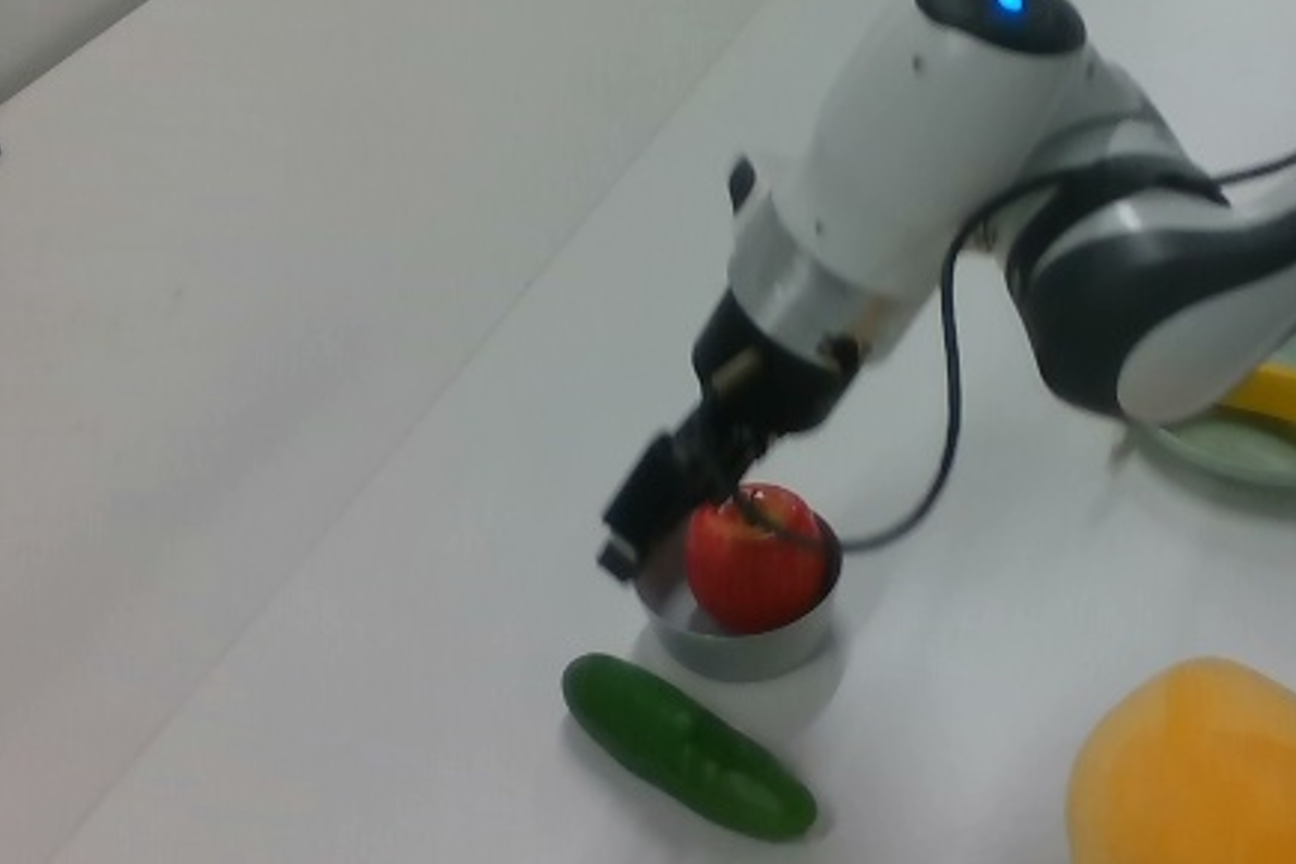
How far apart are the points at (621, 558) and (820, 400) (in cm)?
13.2
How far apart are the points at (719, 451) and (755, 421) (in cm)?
2.5
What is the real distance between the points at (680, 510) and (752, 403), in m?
0.072
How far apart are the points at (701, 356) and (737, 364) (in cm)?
2.5
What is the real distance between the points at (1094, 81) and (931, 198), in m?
0.087
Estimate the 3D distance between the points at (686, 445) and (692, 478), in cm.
2.0
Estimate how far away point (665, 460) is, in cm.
82.2
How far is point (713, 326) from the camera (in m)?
0.835
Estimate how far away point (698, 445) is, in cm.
83.9
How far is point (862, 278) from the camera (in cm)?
76.8
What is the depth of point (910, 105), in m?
0.721
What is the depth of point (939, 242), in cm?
76.5
